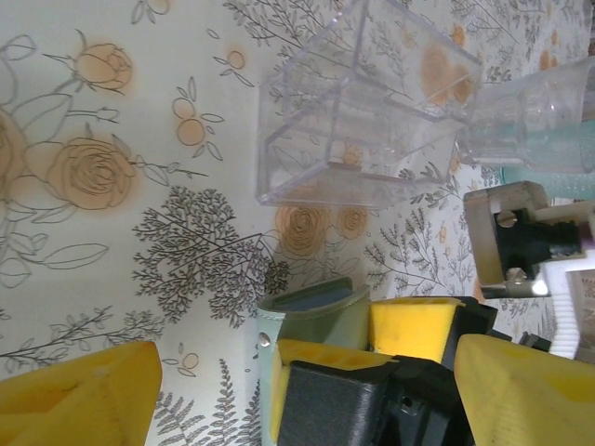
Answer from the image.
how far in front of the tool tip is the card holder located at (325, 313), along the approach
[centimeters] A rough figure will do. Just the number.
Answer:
8
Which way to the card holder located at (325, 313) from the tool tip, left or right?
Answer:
right
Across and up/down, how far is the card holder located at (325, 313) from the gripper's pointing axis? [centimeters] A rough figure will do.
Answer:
right: 1 / down: 5
